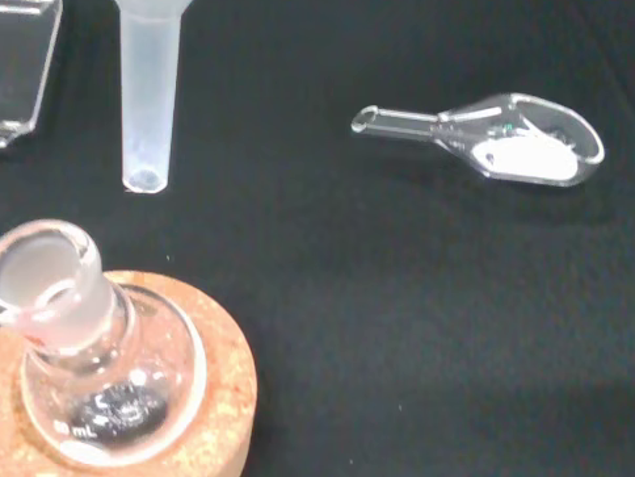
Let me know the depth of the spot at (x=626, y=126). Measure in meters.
0.371 metres.
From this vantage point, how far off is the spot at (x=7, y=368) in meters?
0.215 metres.
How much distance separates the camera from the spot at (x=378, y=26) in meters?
0.400 metres.
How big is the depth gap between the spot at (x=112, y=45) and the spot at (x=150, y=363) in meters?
0.163 metres.
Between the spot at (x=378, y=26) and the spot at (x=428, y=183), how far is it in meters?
0.112 metres.
